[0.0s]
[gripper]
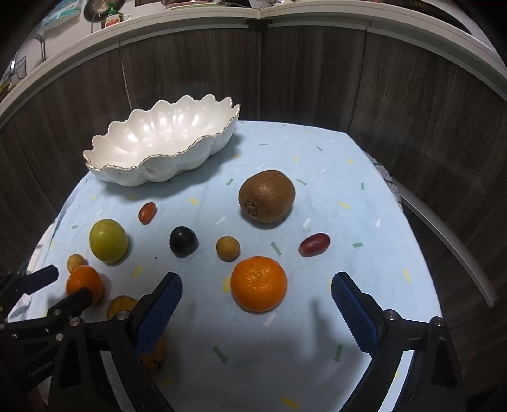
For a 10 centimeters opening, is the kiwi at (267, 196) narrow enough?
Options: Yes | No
Yes
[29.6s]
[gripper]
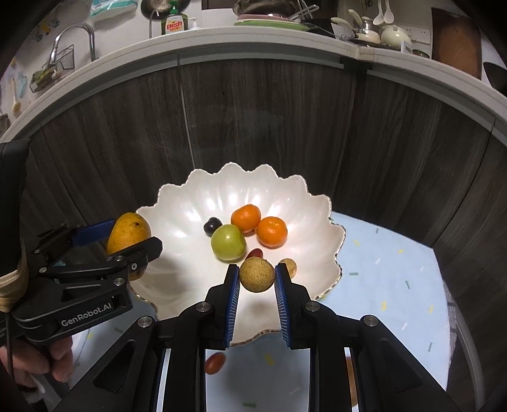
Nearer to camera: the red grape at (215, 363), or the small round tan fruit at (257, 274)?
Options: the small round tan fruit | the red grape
the small round tan fruit
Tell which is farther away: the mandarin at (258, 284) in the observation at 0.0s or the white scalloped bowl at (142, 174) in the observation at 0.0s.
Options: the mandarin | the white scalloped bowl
the white scalloped bowl
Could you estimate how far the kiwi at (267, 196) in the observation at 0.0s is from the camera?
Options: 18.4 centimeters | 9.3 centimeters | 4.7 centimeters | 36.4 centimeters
18.4 centimeters
